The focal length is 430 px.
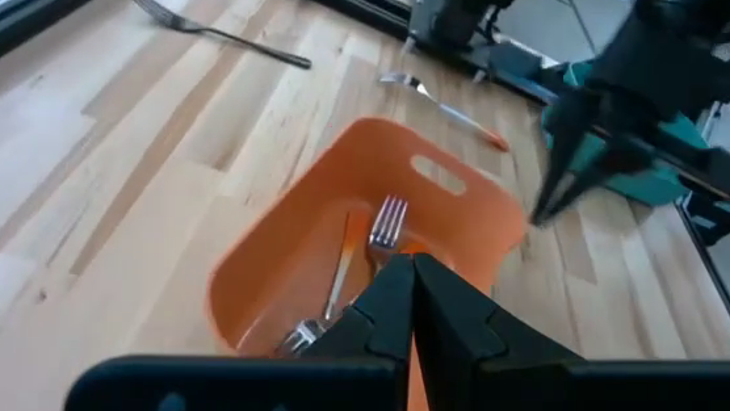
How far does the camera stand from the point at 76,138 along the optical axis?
30.0cm

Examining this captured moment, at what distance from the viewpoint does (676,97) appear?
0.24m

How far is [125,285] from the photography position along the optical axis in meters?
0.25

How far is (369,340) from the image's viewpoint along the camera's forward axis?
63 millimetres

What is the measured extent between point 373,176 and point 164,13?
0.28 m

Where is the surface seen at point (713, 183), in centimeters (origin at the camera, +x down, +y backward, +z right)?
(-1.4, -25.5, 21.6)

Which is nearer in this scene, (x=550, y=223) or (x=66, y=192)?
(x=66, y=192)

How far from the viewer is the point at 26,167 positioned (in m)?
0.28

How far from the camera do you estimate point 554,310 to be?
14.28 inches

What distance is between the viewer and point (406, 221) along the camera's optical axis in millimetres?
346

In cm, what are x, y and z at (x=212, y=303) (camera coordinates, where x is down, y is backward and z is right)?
(4.8, -20.9, -7.4)

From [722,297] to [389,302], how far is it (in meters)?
0.56

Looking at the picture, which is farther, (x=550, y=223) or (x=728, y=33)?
(x=550, y=223)

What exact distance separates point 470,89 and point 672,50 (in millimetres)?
319

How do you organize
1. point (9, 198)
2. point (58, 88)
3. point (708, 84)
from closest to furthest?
point (708, 84) → point (9, 198) → point (58, 88)

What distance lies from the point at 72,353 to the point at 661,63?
0.36 meters

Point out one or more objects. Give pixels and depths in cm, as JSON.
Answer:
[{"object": "orange-handled fork", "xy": [450, 112], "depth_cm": 49.4}]

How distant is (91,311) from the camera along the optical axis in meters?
0.24
